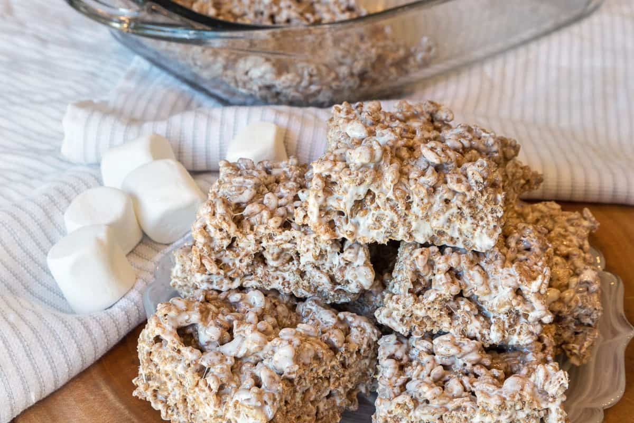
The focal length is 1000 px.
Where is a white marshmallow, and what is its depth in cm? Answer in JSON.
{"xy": [91, 268], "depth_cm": 36.1}
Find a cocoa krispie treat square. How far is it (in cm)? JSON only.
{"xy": [411, 177], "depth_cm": 30.6}
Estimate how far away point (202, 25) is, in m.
0.439
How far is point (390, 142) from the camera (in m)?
0.313
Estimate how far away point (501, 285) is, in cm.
31.0
